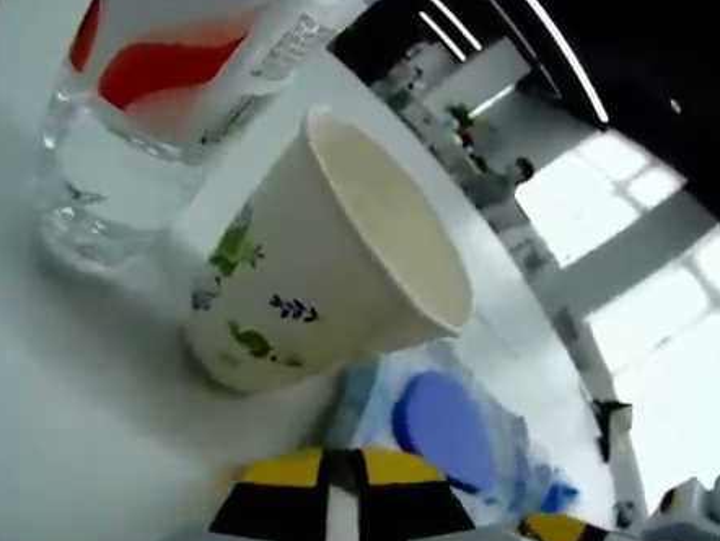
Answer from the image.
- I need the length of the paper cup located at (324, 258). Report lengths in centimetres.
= 8.5
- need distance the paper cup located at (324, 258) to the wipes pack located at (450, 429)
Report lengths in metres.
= 0.163
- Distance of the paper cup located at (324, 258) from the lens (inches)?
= 2.7
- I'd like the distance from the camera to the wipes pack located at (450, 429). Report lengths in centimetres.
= 19.0
